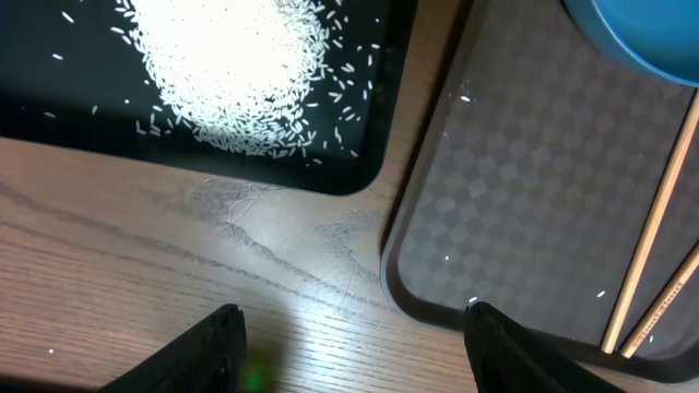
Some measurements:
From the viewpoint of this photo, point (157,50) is 21.6 centimeters away.
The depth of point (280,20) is 21.6 centimeters.
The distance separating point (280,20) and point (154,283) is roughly 20.1 centimeters.
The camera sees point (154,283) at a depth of 25.5 centimeters.
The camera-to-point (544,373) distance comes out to 6.0 centimeters.
